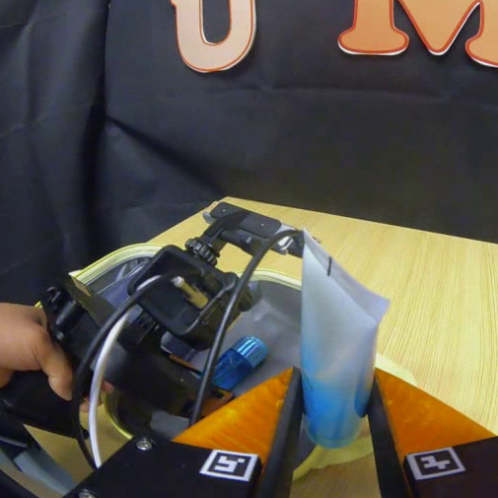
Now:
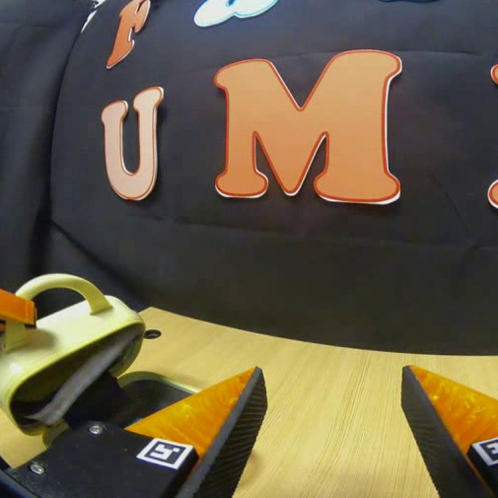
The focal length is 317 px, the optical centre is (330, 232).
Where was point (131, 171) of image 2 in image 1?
[216, 41]
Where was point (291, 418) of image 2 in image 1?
[435, 319]
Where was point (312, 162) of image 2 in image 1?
[463, 25]
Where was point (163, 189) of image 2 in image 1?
[260, 54]
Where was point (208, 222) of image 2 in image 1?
[322, 84]
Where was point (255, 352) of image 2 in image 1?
[364, 243]
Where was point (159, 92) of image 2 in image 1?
out of view
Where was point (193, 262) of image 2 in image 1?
[298, 137]
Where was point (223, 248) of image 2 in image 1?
[342, 117]
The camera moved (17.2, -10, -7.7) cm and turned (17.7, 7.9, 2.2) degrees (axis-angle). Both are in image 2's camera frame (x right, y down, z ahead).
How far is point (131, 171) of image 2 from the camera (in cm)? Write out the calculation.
In image 1: (216, 41)
Lens distortion: too large to triangulate
Depth ≈ 68.7 cm
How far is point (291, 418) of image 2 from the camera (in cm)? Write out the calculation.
In image 1: (435, 319)
Lens distortion: too large to triangulate
Depth ≈ 46.1 cm
